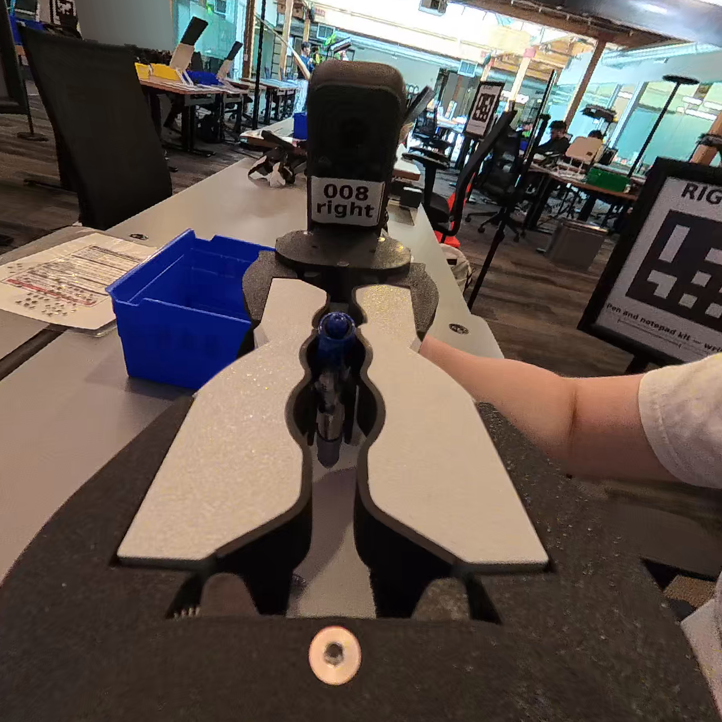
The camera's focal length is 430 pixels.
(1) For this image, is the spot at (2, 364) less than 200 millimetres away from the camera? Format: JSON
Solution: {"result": false}
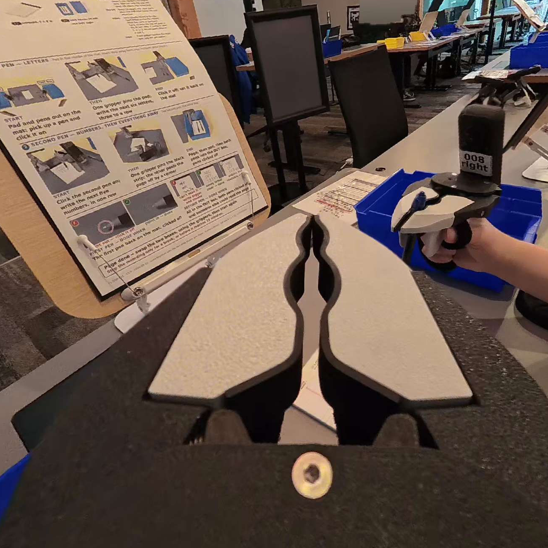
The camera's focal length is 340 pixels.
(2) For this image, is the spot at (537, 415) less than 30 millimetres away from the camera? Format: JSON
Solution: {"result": false}
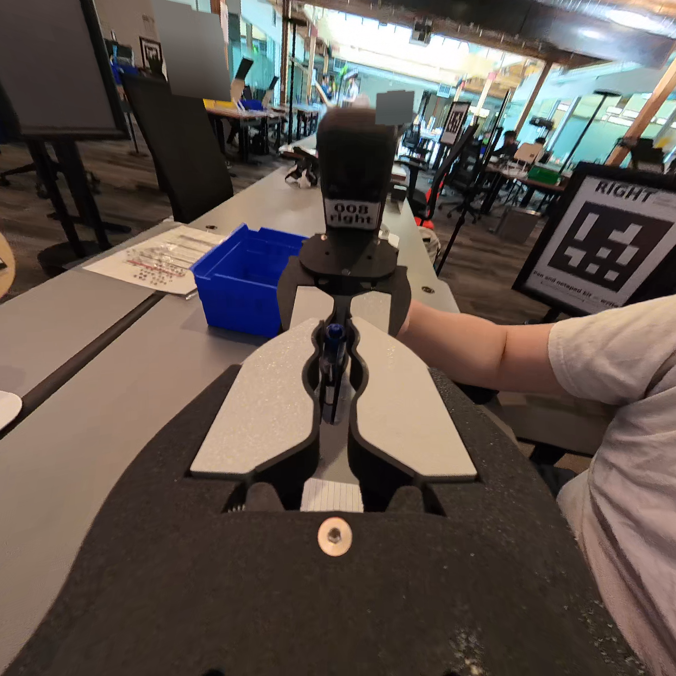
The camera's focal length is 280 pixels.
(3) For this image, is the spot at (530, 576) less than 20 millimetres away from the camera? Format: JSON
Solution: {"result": false}
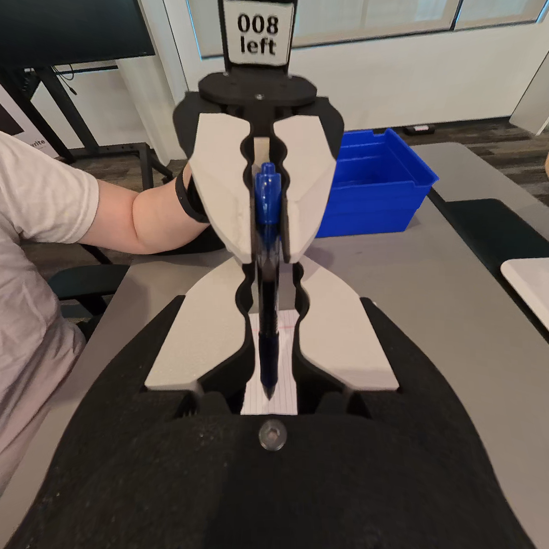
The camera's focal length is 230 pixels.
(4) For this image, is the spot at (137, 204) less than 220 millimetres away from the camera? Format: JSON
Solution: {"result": false}
